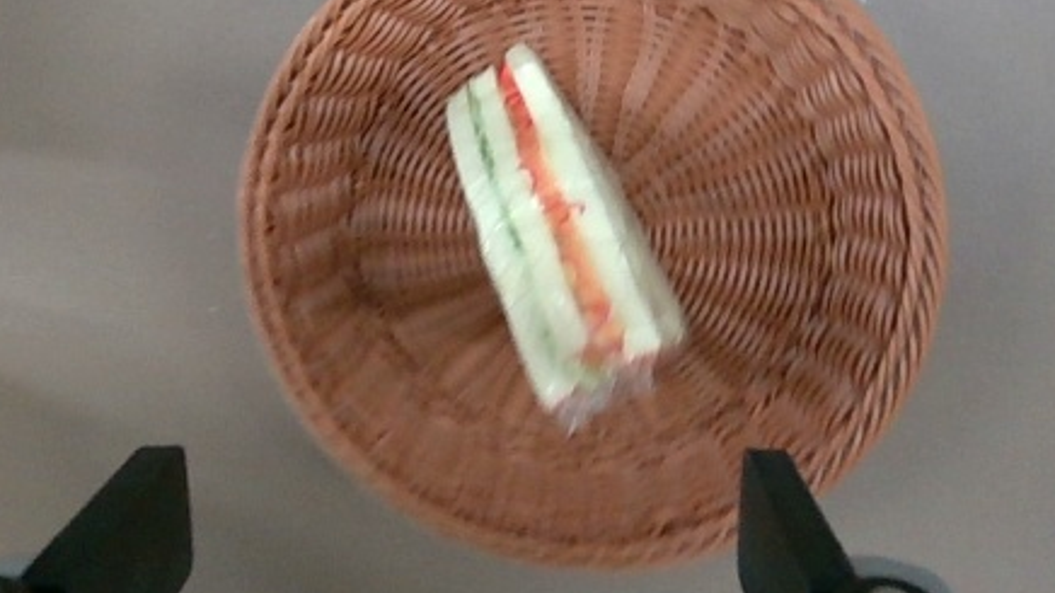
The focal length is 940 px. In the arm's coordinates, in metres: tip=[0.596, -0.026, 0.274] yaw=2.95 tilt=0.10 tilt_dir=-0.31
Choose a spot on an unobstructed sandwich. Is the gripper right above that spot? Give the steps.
Unobstructed sandwich: at (560, 235)
Where the gripper would land: (556, 228)
Error right in the picture ≈ 0.002 m
Error up in the picture ≈ -0.003 m
Picture right, in the arm's axes = (cos(yaw), sin(yaw)) = (cos(2.95), sin(2.95)) = (-0.982, 0.190)
Picture up, in the arm's axes = (-sin(yaw), cos(yaw)) = (-0.190, -0.982)
Move = error right × picture right + error up × picture up = 0.002 × (-0.982, 0.190) + (-0.003) × (-0.190, -0.982) = (-0.001, 0.003) m
New position = tip + move = (0.596, -0.026) + (-0.001, 0.003) = (0.595, -0.023) m
Length of the move = √((-0.001)² + 0.003²) = 0.003 m
Lined up (within 0.02 m)? 0.003 < 0.02, so yes
